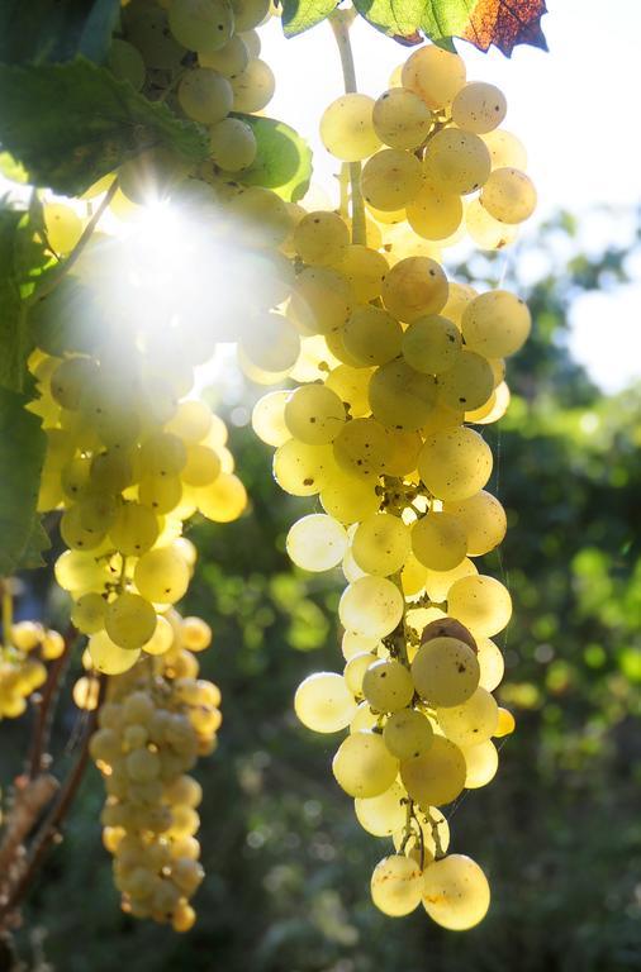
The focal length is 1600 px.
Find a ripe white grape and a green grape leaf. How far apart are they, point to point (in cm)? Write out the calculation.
Ripe white grape: pixel (456, 892), depth ≈ 34.1 cm
Green grape leaf: pixel (278, 158), depth ≈ 36.8 cm
Gap in the image plane ≈ 16.6 cm
Depth gap = 36.8 − 34.1 = 2.7 cm
Distance = √(gap in the image plane² + depth gap²) = √(16.6² + 2.7²) = 16.8 cm
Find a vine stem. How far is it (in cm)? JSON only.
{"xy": [351, 86], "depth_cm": 38.1}
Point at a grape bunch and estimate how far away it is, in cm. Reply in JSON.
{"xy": [404, 477], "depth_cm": 36.9}
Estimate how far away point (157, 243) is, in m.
0.356
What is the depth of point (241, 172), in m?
0.362
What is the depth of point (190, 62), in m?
0.352
